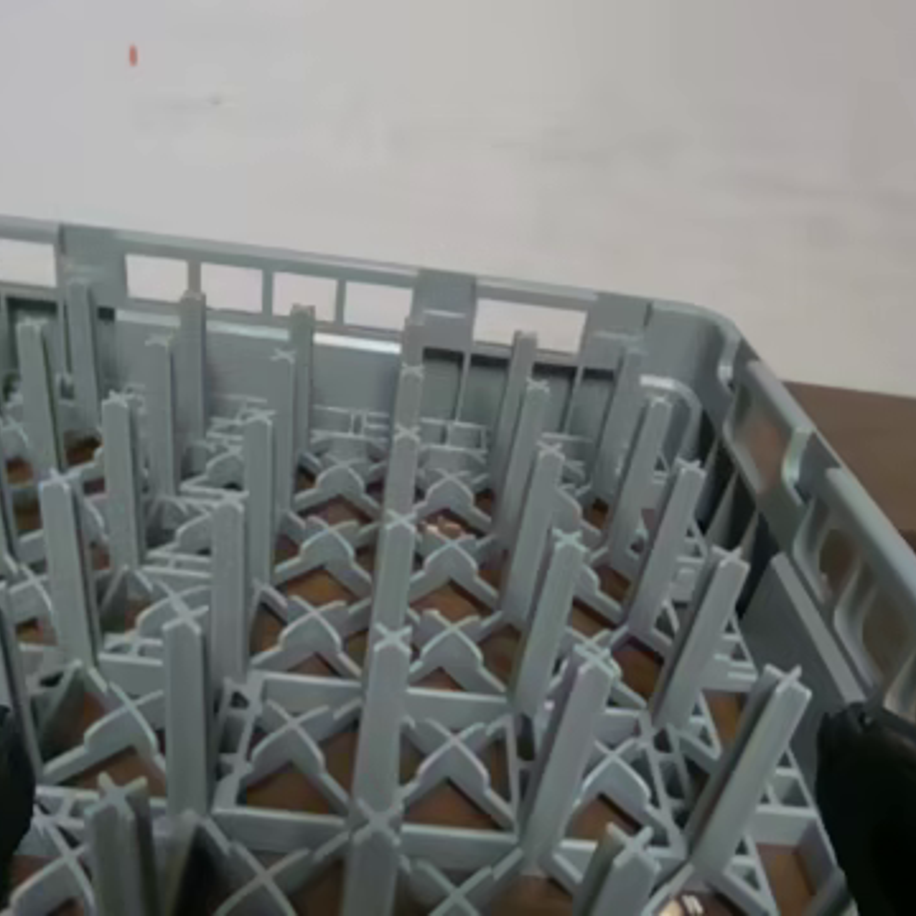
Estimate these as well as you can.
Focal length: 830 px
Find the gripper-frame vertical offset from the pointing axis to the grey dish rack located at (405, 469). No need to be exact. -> down 9 centimeters
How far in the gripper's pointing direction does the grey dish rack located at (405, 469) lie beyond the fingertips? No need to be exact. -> about 26 centimeters
